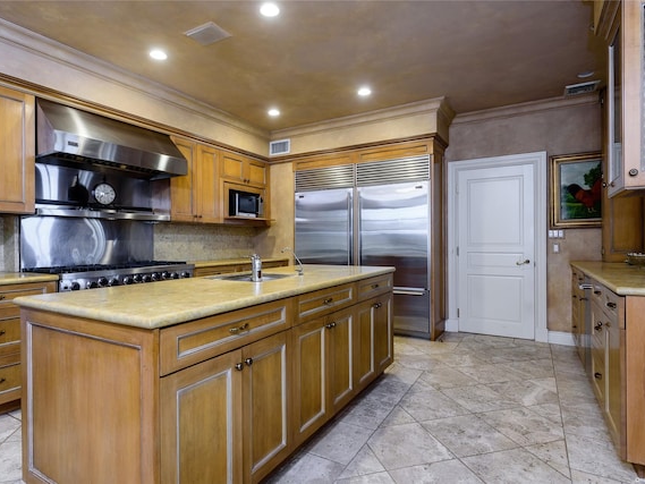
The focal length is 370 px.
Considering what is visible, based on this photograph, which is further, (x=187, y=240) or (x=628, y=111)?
(x=187, y=240)

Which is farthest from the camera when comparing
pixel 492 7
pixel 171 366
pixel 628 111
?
pixel 492 7

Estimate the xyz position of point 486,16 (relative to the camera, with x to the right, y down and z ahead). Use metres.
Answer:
(1.16, -1.59, 2.68)

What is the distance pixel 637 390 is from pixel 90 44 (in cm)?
425

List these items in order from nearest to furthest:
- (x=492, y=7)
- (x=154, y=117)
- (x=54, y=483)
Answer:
(x=54, y=483), (x=492, y=7), (x=154, y=117)

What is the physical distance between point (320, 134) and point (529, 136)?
2554mm

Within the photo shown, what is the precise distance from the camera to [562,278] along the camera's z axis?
14.1ft

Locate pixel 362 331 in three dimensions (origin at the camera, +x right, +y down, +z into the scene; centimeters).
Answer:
(28, 63, 266)

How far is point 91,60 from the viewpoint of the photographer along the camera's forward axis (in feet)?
10.4

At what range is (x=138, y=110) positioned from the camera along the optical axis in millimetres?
3664

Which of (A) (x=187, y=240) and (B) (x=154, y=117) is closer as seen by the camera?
(B) (x=154, y=117)

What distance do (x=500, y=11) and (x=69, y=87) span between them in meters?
3.40

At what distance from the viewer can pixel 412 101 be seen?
14.1ft

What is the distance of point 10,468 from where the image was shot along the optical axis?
1906 millimetres

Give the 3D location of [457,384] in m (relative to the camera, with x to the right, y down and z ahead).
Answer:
(1.09, 1.16, 3.07)

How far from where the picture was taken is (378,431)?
7.62 feet

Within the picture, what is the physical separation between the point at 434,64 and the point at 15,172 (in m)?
3.56

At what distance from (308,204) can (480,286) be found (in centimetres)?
245

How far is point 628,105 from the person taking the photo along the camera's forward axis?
2009 mm

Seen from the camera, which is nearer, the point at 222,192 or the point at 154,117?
the point at 154,117

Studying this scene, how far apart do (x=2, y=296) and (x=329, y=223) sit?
3.46 m

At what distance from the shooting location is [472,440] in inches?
87.7

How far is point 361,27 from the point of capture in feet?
9.21
